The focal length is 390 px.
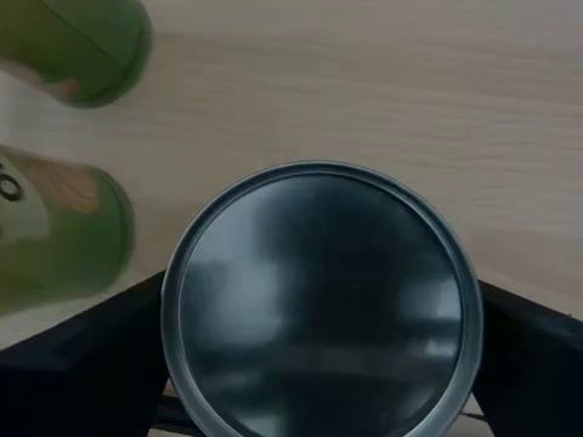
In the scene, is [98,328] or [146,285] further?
[146,285]

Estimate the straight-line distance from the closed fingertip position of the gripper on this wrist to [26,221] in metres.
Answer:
0.09

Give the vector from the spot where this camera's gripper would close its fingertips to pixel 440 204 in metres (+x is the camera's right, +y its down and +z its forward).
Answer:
(0.058, -0.026, 0.066)

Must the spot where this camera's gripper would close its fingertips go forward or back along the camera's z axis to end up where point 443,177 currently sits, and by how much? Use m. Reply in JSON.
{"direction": "forward", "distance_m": 0.067}

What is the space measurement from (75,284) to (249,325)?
107mm

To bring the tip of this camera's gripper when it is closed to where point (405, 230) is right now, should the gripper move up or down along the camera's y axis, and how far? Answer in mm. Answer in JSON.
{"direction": "up", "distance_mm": 18}

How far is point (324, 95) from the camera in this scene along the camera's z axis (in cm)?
18.3

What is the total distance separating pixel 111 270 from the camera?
176 mm

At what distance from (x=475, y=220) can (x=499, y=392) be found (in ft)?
0.34

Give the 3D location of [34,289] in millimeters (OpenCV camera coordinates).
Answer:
(-88, 24, 132)

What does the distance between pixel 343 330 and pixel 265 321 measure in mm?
16

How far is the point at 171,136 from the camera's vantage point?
190mm

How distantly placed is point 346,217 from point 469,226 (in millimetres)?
111

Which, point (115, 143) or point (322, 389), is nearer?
point (322, 389)

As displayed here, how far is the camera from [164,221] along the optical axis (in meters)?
0.19

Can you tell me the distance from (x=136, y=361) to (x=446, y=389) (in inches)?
2.41

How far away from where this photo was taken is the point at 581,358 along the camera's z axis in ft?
0.21

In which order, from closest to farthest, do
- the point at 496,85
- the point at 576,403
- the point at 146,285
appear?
the point at 576,403, the point at 146,285, the point at 496,85

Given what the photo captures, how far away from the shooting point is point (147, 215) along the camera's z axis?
0.19 meters

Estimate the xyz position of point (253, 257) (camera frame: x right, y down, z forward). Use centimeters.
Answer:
(-0.8, 0.9, 8.5)

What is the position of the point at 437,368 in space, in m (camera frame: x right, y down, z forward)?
(0.029, 0.030, 0.079)

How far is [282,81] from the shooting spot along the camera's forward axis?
0.18 meters

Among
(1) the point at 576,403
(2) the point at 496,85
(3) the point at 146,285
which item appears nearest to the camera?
(1) the point at 576,403

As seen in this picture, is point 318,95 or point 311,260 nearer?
point 311,260

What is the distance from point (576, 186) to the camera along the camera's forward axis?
0.558 ft

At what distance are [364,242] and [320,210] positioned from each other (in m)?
0.01

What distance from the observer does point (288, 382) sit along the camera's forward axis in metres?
0.08
